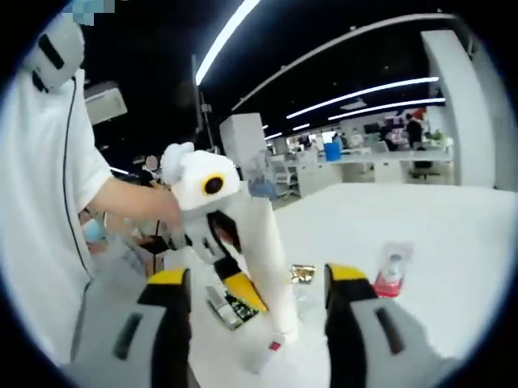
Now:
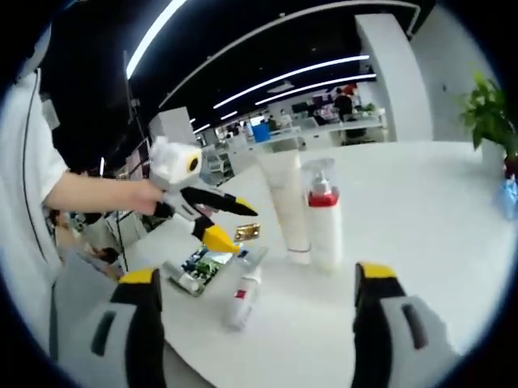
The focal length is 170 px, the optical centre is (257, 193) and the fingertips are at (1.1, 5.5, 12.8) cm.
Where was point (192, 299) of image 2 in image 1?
[227, 331]
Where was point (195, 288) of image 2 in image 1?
[232, 322]
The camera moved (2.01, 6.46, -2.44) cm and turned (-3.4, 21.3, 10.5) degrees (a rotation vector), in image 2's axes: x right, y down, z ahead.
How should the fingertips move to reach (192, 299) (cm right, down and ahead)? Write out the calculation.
In image 1: (227, 331)
Lens distortion: too large to triangulate
Estimated depth ≈ 24.5 cm
Right of the camera ≈ -11.7 cm
Down from the camera ≈ 19.3 cm
From the fingertips = (right, down, depth) - fingertips = (-11.7, 19.3, 24.5) - (1.1, 5.5, 12.8) = (-12.8, 13.8, 11.7) cm
Between the fingers? no
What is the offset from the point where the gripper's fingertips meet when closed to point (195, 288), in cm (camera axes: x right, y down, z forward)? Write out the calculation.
In image 1: (232, 322)
Lens distortion: too large to triangulate
Estimated depth ≈ 24.9 cm
Right of the camera ≈ -10.8 cm
Down from the camera ≈ 16.9 cm
From the fingertips = (right, down, depth) - fingertips = (-10.8, 16.9, 24.9) - (1.1, 5.5, 12.8) = (-11.9, 11.4, 12.1) cm
Between the fingers? no
